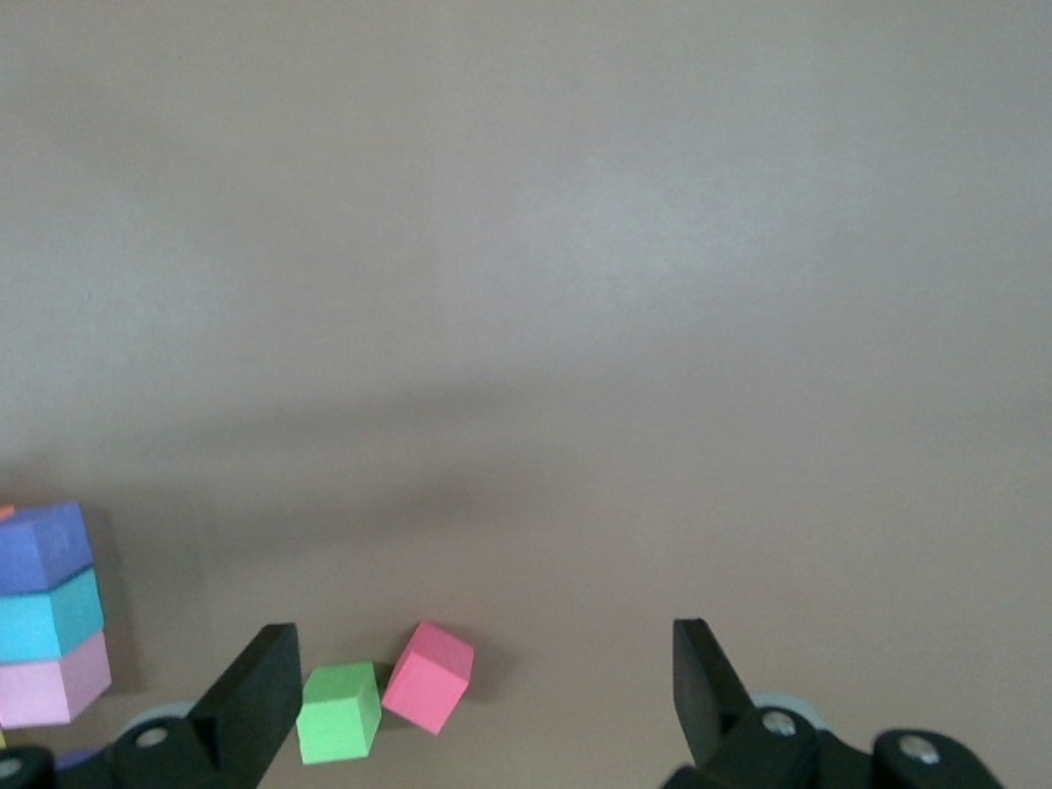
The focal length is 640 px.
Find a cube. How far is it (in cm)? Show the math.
Pixel: (433, 669)
Endpoints: (400, 661), (461, 696)
Apparent size = √((461 − 400)² + (696 − 661)²) = 70 px
True size ≈ 6.4 cm
Distance = focal length × true size ÷ apparent size = 640 × 6.4 ÷ 70 = 58.5 cm
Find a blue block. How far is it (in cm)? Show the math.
Pixel: (45, 549)
Endpoints: (37, 508), (48, 590)
Apparent size = √((48 − 37)² + (590 − 508)²) = 83 px
True size ≈ 7.5 cm
Distance = focal length × true size ÷ apparent size = 640 × 7.5 ÷ 83 = 57.8 cm
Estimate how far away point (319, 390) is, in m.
0.587
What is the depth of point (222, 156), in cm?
55.9
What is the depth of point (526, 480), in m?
0.597
